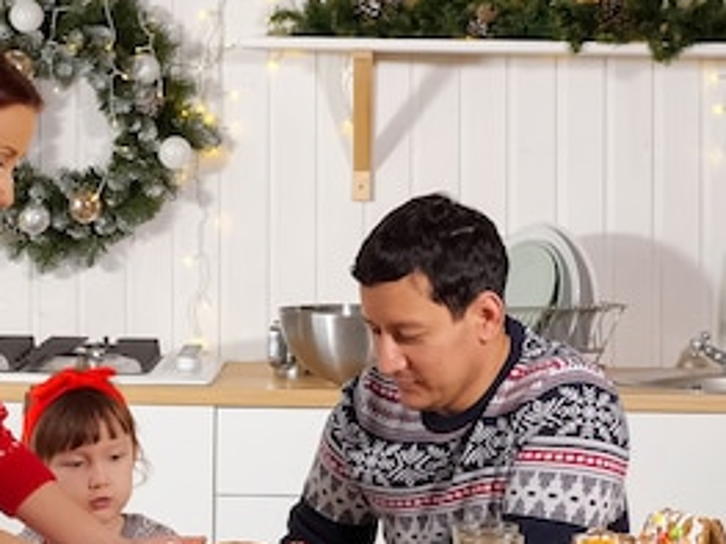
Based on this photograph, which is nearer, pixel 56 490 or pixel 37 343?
pixel 56 490

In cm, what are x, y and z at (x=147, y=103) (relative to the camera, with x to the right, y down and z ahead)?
(-42, -33, 489)

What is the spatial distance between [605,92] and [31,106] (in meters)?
2.39

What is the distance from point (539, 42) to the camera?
4691mm

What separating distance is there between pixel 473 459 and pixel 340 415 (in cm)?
21

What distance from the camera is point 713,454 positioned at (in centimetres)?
442

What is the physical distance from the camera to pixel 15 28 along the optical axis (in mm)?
4886

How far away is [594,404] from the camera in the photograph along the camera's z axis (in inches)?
111

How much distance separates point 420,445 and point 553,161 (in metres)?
2.14

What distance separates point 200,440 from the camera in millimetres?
4442

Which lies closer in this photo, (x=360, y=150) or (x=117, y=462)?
(x=117, y=462)

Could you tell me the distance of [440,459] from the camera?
9.50 feet

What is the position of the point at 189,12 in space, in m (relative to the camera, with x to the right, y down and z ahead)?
(-0.34, -0.51, 4.96)

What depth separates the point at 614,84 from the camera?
196 inches

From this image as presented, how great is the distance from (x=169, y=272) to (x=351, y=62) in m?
0.56

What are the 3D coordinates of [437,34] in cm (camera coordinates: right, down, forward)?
(14, -44, 473)

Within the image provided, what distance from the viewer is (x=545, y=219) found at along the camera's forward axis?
4980 mm

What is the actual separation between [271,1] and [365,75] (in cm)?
28

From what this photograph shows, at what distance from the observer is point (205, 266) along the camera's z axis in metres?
5.00

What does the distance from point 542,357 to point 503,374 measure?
5cm

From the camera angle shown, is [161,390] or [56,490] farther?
[161,390]
